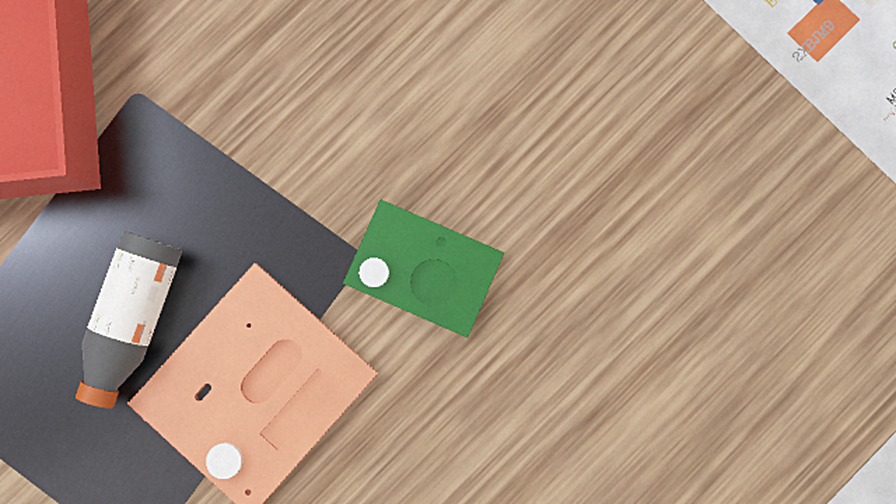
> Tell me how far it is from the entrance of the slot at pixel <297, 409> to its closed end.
4 millimetres
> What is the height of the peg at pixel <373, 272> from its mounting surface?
6 millimetres
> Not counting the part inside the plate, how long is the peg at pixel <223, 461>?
7 millimetres
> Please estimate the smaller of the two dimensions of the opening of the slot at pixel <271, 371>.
27 millimetres
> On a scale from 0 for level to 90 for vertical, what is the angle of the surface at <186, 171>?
0°
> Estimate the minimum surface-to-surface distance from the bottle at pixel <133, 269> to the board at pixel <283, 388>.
10 millimetres
